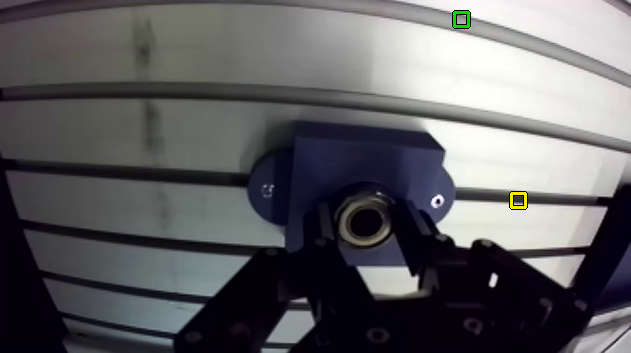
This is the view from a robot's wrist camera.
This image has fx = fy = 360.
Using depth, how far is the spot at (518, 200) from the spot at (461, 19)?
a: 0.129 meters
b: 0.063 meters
a

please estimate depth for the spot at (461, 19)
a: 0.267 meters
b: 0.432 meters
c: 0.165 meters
c

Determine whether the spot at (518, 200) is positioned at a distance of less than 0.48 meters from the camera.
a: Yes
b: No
a

